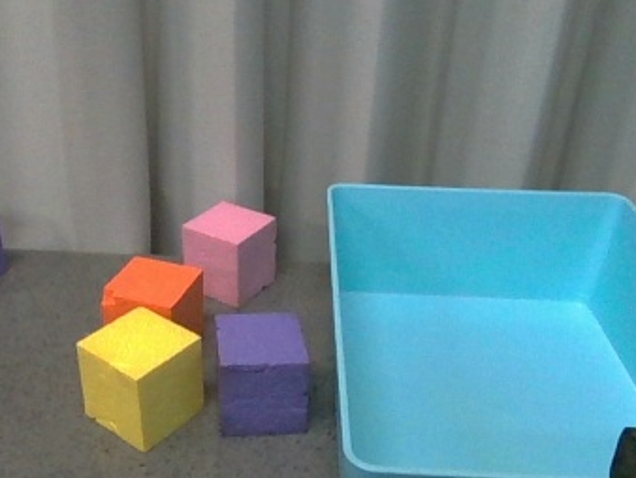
point (446, 119) range from camera: 28.5 inches
point (123, 465) camera distance: 18.2 inches
estimated 3D distance, point (57, 12) to point (159, 354): 12.3 inches
3D distance between point (32, 207) and point (204, 394): 11.8 inches
point (446, 119) distance from point (123, 465): 17.3 inches
point (159, 354) distance to camera: 18.4 inches
depth at point (204, 394): 20.8 inches
camera range to point (143, 473): 18.1 inches
